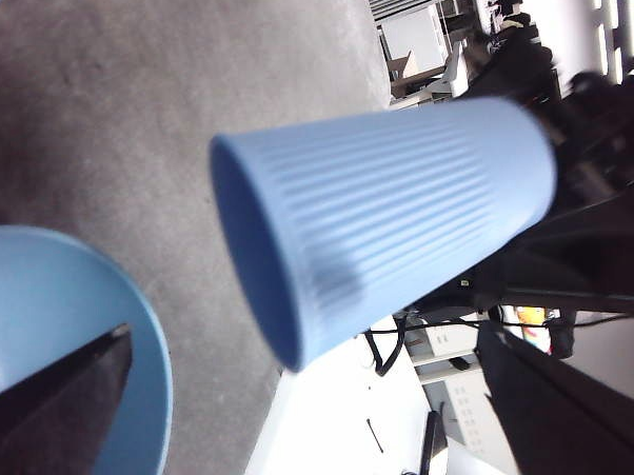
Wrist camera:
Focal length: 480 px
Operator: Which way, and how far, should the hand shift sideways to be centered on the cup at 381,222? In centimeters, please. Round it. Use signs: + is left.
Robot: -2
Operator: vertical offset, wrist-cam image, gripper line to the cup at 381,222
In centimeters, please. Round it. Count down as positive.
Robot: -3
Operator: How much more forward travel do the fingers need to be level with the cup at 381,222? In centimeters, please. Round it.
Robot: 1
